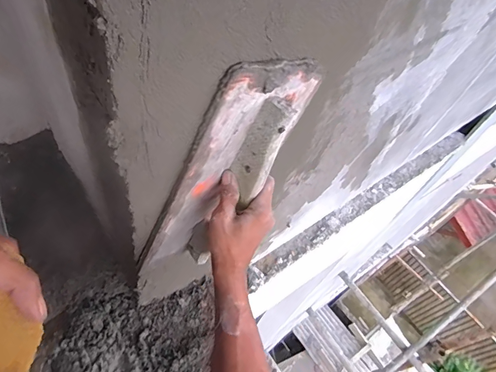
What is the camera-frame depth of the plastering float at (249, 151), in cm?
44.4
